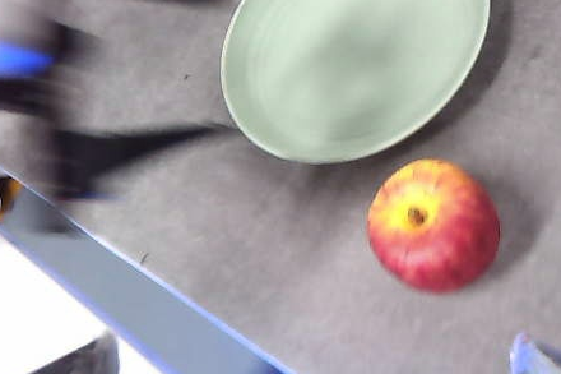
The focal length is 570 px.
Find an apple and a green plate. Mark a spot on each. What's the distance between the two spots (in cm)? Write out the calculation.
Apple: pixel (432, 222), depth ≈ 29.9 cm
Green plate: pixel (356, 33), depth ≈ 43.1 cm
Gap in the image plane ≈ 14.9 cm
Depth gap = 43.1 - 29.9 = 13.2 cm
Straight-line distance = sqrt(gap in the image plane^2 + depth gap^2) = sqrt(14.9^2 + 13.2^2) = 19.9 cm
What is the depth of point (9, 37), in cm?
18.7
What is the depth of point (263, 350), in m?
0.385
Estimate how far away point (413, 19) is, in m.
0.415
